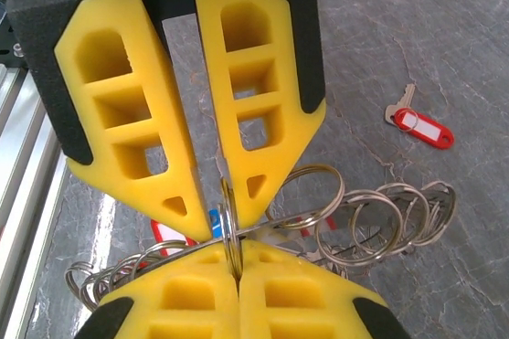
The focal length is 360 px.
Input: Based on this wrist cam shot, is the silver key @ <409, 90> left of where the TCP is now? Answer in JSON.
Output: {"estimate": false}
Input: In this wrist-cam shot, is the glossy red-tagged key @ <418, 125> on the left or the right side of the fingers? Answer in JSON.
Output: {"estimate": "right"}
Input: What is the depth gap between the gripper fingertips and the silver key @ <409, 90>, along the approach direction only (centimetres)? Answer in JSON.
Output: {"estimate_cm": 22.6}
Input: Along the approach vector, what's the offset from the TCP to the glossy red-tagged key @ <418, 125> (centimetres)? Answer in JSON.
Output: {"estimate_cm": 18.8}
